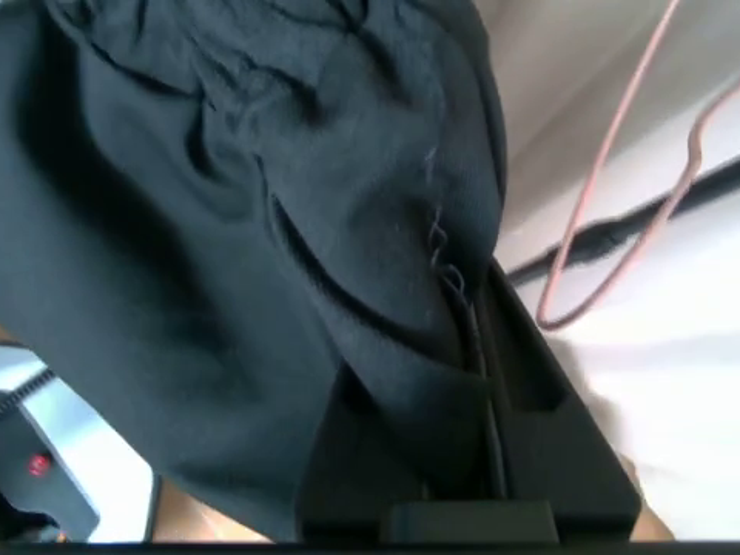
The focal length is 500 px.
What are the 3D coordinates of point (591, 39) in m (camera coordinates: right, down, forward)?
(0.293, -0.317, 0.638)

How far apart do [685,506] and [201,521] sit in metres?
1.140

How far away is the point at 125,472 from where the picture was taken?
822mm

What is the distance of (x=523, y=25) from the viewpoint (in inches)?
26.17

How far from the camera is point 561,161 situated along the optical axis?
78.7cm

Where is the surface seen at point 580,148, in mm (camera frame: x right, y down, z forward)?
(322, -198, 742)

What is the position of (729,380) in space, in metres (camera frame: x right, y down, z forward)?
(0.591, 0.169, 0.778)

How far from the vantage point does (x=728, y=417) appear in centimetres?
85.4

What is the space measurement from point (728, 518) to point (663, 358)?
493mm

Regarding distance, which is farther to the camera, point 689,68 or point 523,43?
point 523,43

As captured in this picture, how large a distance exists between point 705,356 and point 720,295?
0.159 meters

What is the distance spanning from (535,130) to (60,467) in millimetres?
960

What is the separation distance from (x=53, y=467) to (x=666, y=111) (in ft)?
3.375

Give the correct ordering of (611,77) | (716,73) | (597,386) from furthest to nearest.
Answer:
1. (597,386)
2. (611,77)
3. (716,73)

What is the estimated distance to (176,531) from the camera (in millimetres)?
1045

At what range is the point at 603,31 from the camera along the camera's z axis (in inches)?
24.35

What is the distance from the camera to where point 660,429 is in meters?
1.036

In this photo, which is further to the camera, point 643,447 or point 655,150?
point 643,447

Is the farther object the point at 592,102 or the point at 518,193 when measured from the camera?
the point at 518,193

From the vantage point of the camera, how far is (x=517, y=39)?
2.277 feet

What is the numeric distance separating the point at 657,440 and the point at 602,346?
0.270 metres

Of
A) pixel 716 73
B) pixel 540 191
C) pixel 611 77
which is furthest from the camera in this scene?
pixel 540 191

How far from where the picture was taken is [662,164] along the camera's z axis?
637 millimetres
